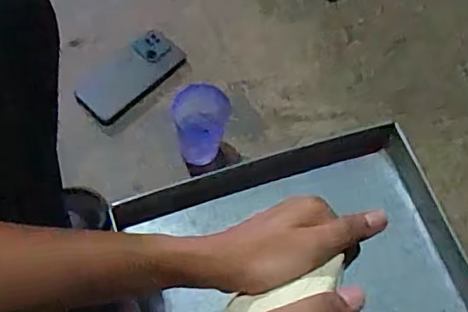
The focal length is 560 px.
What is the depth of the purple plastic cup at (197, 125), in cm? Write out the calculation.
Opposite edges: (200, 82), (200, 168)
Physical span across the view ~ 11.9 cm
Span in the image = 168 - 82 = 86 px
Depth = focal length * physical span / span in the image = 560 * 11.9 / 86 = 77.5 cm
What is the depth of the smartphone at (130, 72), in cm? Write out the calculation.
Opposite edges: (85, 111), (171, 40)
Physical span across the view ~ 16.9 cm
Span in the image = sqrt((171 - 85)**2 + (111 - 40)**2) = 112 px
Depth = focal length * physical span / span in the image = 560 * 16.9 / 112 = 84.5 cm
